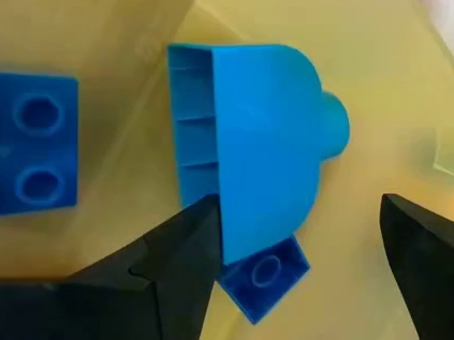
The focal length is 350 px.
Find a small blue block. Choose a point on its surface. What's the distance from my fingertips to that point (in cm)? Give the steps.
Where the fingertips would meet: pixel (306, 211), depth ≈ 11.0 cm
Small blue block: pixel (258, 280), depth ≈ 12.3 cm
Forward = object depth - fingertip depth = 12.3 - 11.0 = 1.3 cm
Right of the fingertips ≈ -1.6 cm
Down from the fingertips ≈ 2.7 cm
Total distance = sqrt(forward^2 + right^2 + down^2) = sqrt(1.3^2 + (-1.6)^2 + 2.7^2) = 3.4 cm
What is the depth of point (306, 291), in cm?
19.1
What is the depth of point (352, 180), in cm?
18.6
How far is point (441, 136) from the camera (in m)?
0.23
